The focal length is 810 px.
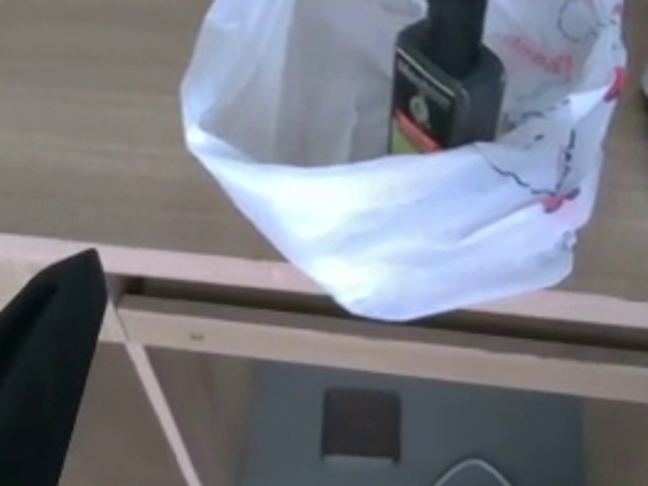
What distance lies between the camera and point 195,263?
501mm

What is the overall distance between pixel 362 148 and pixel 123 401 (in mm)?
674

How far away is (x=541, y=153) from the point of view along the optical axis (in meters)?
0.461

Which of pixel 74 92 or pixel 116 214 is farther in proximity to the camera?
pixel 74 92

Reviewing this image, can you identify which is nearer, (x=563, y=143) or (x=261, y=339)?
(x=563, y=143)

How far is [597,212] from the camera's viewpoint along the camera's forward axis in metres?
0.517

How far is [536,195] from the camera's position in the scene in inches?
17.58

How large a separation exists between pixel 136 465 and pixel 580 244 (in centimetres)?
72.1

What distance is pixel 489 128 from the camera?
1.577 ft

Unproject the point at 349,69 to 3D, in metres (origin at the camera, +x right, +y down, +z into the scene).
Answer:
(0.019, -0.119, 0.581)

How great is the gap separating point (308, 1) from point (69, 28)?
184 millimetres

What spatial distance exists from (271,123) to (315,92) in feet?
0.191

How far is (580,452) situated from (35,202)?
901 millimetres

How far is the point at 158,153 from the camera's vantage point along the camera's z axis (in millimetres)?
548

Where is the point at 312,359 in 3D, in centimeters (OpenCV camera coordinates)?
(-0.7, 9.0, 61.1)

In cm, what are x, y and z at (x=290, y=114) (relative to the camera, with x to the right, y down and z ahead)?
(-2.1, -8.1, 53.3)

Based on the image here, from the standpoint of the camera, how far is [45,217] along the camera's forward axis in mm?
514

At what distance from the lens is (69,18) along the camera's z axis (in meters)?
0.636

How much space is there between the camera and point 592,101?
0.507 m

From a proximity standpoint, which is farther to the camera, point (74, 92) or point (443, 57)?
point (74, 92)

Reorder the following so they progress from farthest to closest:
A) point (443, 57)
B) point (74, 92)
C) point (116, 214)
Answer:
1. point (74, 92)
2. point (116, 214)
3. point (443, 57)

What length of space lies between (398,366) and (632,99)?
0.825 ft

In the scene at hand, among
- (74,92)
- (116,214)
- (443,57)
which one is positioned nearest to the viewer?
(443,57)
